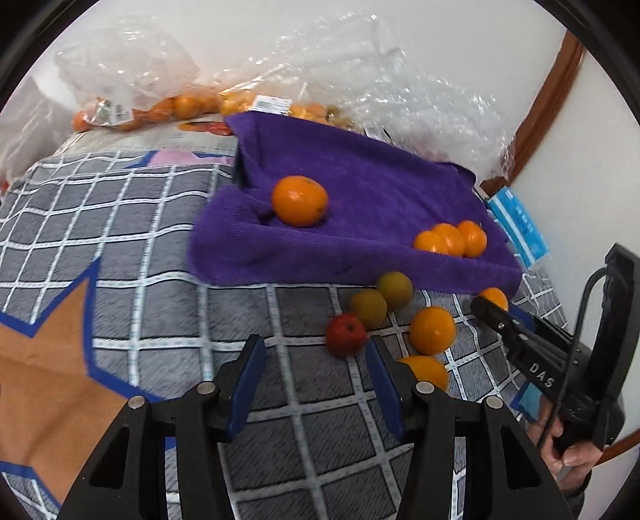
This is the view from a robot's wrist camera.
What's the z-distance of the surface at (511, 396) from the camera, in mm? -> around 152 millimeters
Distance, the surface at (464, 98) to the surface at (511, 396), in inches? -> around 14.3 inches
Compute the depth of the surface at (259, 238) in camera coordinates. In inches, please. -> around 4.9 inches
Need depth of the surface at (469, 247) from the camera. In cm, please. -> around 22.8 centimeters
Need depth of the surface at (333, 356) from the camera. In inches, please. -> around 5.3 inches
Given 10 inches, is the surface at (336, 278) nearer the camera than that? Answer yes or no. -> yes
